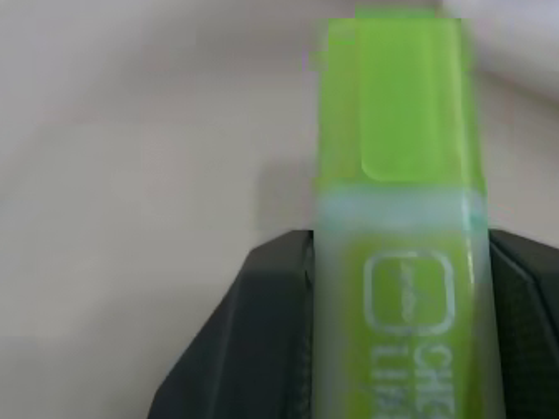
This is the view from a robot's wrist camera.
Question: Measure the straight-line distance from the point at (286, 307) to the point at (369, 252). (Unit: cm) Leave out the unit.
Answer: 1.6

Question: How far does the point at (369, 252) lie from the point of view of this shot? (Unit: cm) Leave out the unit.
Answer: 8.4

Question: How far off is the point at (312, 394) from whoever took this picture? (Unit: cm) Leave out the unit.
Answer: 8.0

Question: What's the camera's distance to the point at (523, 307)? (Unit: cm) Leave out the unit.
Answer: 7.4

